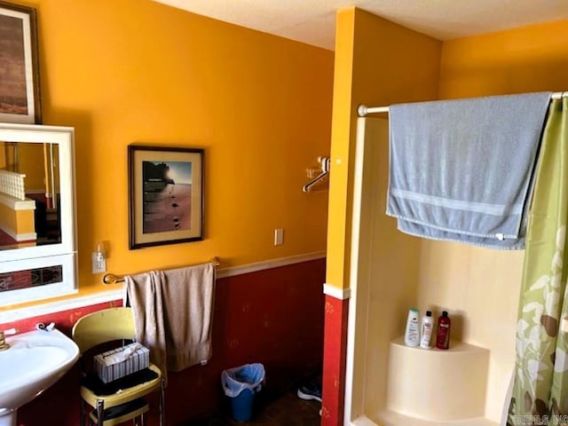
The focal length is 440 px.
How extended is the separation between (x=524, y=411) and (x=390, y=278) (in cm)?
90

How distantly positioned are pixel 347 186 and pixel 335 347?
0.83 metres

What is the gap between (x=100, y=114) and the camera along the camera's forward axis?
202cm

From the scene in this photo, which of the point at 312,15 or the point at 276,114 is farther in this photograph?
the point at 276,114

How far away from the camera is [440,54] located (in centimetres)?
255

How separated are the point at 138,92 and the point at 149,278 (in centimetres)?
92

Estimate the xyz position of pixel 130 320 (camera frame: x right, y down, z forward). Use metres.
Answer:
(-0.76, 0.54, 2.16)

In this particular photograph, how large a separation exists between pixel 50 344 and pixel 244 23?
186cm

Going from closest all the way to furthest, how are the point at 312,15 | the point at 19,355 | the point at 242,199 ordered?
the point at 19,355 → the point at 312,15 → the point at 242,199

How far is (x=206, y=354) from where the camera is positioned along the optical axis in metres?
2.42

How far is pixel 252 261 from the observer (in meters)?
2.69

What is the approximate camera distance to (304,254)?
2.98 metres

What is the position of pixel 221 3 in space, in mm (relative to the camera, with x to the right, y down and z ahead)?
(-300, -1008, 2090)

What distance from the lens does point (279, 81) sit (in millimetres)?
2658

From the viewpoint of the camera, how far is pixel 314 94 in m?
2.86

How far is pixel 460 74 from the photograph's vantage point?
8.16 feet

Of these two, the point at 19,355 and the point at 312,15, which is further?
the point at 312,15

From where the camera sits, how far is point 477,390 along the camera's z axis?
2.39 meters

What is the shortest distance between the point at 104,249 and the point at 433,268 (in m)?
1.82

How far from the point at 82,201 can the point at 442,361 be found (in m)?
2.00

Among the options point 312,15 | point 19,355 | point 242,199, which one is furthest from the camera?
point 242,199

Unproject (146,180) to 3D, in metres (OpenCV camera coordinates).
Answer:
(-0.69, -0.16, 2.18)
